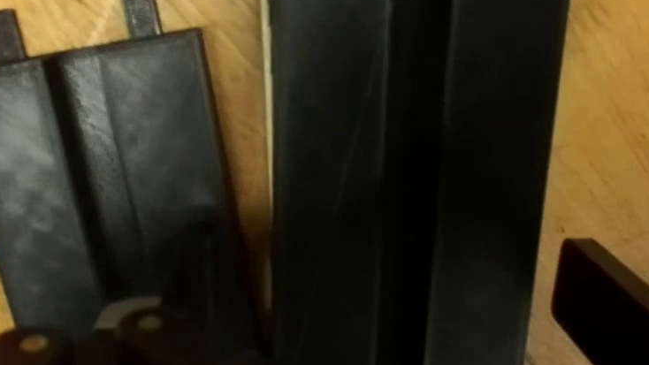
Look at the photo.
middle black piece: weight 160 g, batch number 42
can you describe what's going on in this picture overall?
it's a close-up, slightly blurry view of a light wooden surface with dark, grooved pieces lying on it. a long one runs down the middle, and a shorter one with two tabs at its top is on the left. other dark shapes poke in at the lower left and right edges.
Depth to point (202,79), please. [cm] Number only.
15.4
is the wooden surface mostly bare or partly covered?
partly covered
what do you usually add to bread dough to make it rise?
yeast
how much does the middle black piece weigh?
160 g
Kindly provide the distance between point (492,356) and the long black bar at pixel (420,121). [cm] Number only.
6.2
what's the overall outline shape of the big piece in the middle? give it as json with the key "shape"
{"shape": "rectangle"}
